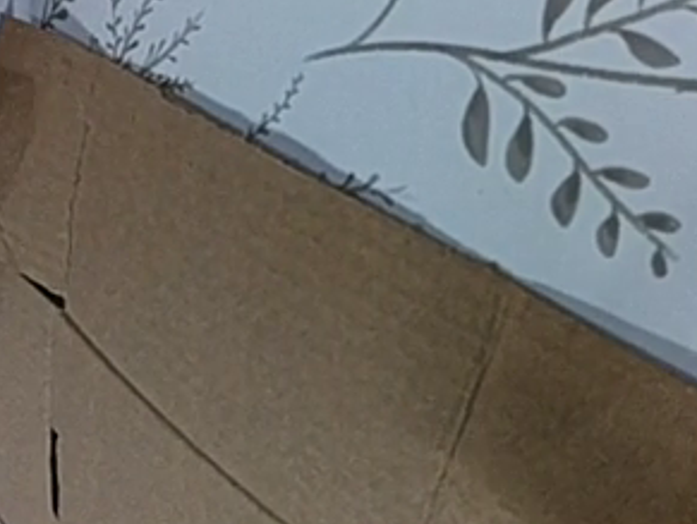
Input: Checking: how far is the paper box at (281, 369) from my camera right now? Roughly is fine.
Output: around 5 inches
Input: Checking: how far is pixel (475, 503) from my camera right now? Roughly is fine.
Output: around 4 inches
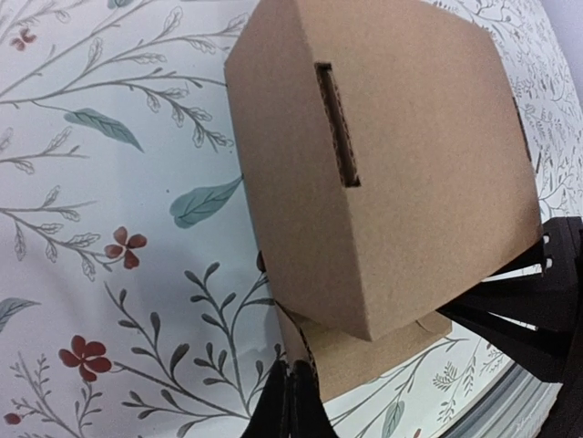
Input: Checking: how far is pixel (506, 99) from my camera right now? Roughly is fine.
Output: around 4 inches
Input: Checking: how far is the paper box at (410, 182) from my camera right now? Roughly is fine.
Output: around 3 inches
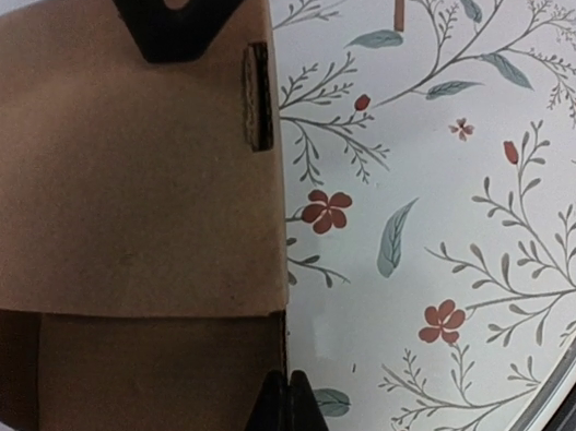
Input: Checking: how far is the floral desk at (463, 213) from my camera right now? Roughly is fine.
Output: around 5 inches
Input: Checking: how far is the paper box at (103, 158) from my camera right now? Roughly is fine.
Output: around 3 inches
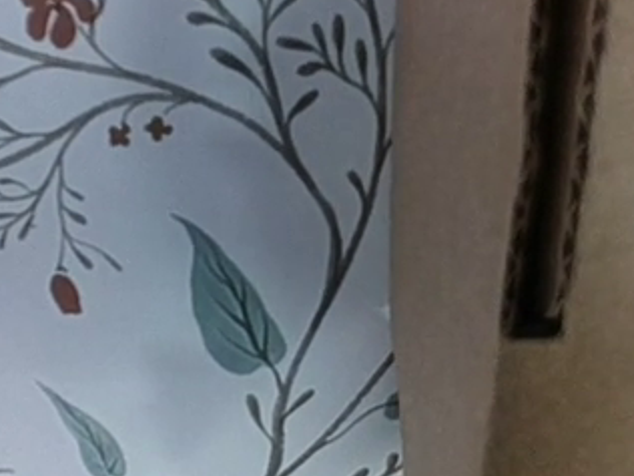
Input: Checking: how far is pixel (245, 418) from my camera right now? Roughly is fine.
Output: around 5 inches
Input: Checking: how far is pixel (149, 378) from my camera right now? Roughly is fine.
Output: around 5 inches
